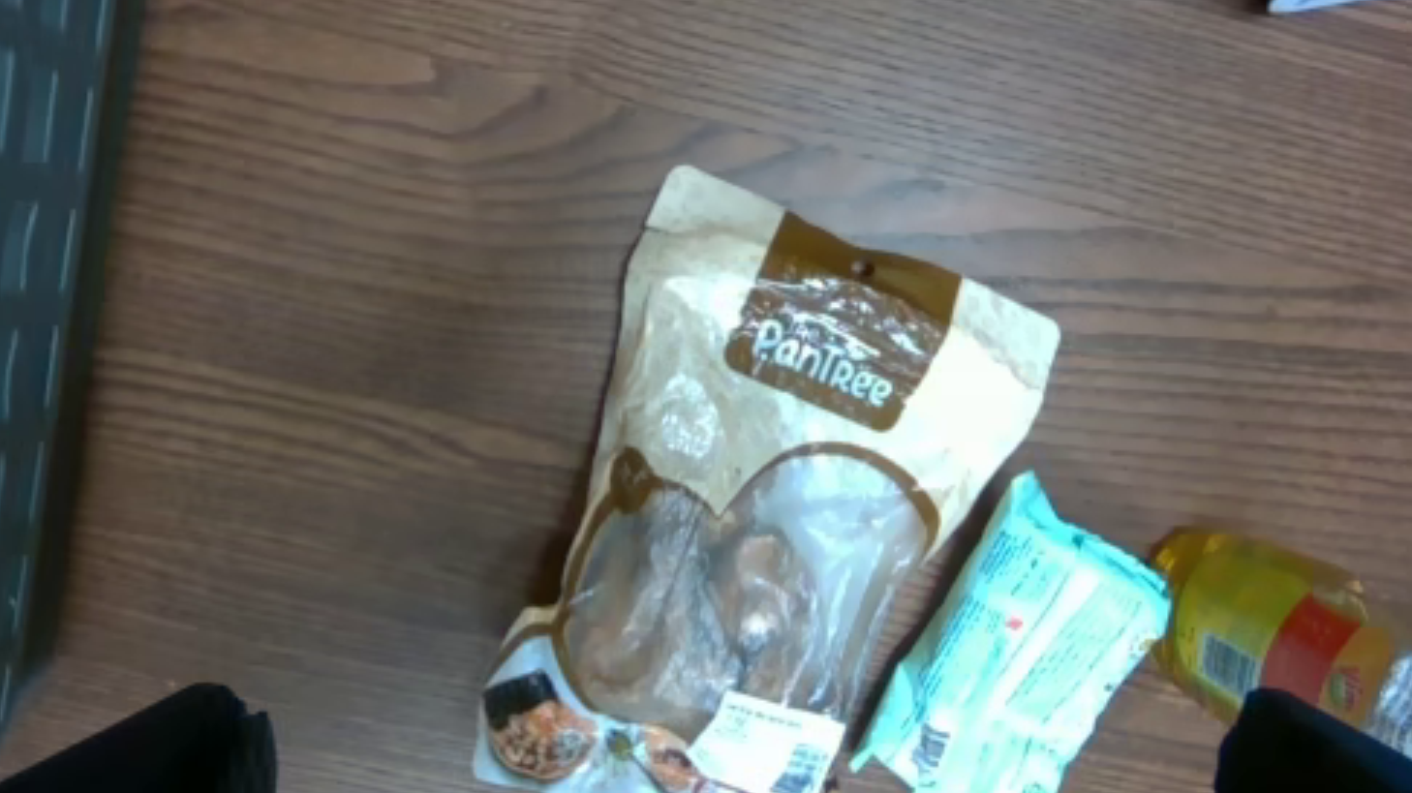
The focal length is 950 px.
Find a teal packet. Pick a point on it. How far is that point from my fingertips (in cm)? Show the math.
Where the fingertips would meet: at (705, 743), depth ~ 9.5 cm
Teal packet: at (1041, 634), depth ~ 33.9 cm
Forward = object depth - fingertip depth = 33.9 - 9.5 = 24.4 cm
Right of the fingertips ~ 11.8 cm
Down from the fingertips ~ 4.7 cm
Distance = sqrt(forward**2 + right**2 + down**2) = sqrt(24.4**2 + 11.8**2 + 4.7**2) = 27.5 cm
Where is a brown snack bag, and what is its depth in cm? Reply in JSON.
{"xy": [829, 373], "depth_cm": 33.7}
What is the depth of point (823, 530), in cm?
33.9
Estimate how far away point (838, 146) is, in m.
0.346
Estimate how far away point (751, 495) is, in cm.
33.2
